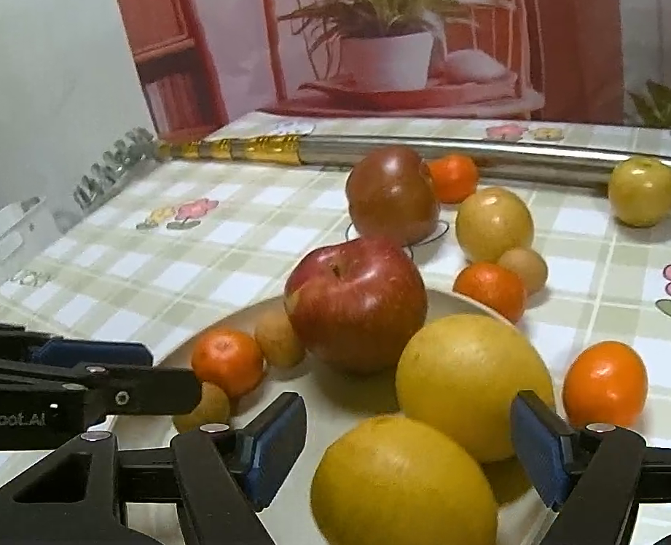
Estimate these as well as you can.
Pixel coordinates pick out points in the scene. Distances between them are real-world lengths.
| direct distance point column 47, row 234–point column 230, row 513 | 135 centimeters. |
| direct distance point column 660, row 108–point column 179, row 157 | 62 centimeters. |
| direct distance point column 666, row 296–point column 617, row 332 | 4 centimeters. |
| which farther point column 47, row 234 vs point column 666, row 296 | Point column 47, row 234. |
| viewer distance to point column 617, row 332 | 25 centimeters. |
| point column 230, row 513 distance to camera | 7 centimeters. |
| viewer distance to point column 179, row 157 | 64 centimeters. |
